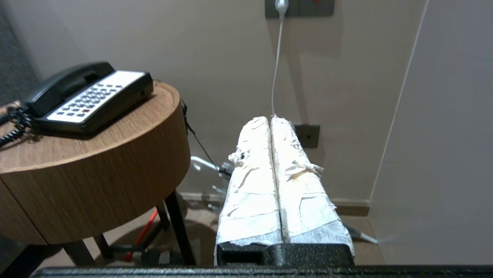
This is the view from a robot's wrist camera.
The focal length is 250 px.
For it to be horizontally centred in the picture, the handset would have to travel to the right.
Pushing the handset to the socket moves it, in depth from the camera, farther
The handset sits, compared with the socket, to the left in the photo.
